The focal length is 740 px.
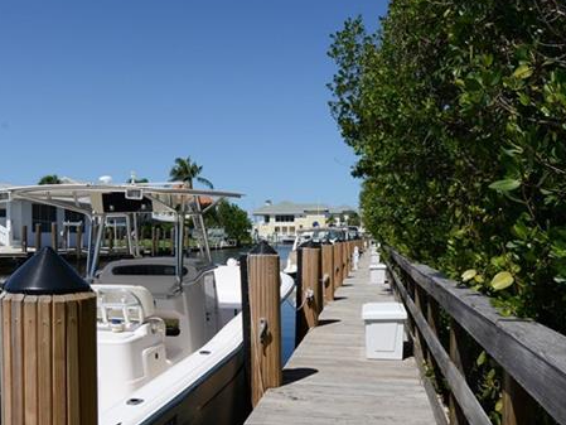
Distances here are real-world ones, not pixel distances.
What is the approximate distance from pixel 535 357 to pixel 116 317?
521 centimetres

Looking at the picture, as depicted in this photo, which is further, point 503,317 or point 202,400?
point 202,400

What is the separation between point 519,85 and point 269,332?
3.98 meters

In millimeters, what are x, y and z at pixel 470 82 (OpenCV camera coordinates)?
(632, -439, 2800)

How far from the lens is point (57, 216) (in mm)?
46772

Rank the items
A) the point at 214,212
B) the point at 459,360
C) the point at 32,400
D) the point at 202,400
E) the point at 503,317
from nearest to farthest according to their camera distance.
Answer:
the point at 32,400
the point at 503,317
the point at 459,360
the point at 202,400
the point at 214,212

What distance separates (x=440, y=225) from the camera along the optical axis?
6547 mm

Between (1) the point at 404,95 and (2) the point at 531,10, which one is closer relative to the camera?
(2) the point at 531,10

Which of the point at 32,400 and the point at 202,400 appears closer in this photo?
the point at 32,400

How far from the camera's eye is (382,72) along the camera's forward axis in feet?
28.2

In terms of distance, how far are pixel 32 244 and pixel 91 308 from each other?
46914 millimetres

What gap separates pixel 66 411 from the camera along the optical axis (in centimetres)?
205

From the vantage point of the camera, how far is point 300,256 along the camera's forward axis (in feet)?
37.1

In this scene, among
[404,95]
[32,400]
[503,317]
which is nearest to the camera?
[32,400]

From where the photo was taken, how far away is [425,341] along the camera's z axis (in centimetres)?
648

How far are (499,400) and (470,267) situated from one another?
3.00ft

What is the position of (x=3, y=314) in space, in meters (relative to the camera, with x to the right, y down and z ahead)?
(-0.81, 0.29, 2.05)

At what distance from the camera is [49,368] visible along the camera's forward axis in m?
2.04

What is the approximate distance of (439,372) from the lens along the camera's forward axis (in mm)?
6030

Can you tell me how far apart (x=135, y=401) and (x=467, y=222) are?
2378mm

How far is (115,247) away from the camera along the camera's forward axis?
10.1 meters

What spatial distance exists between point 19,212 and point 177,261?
4217 centimetres

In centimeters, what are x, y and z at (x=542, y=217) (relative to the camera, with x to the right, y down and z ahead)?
(96, 3, 305)
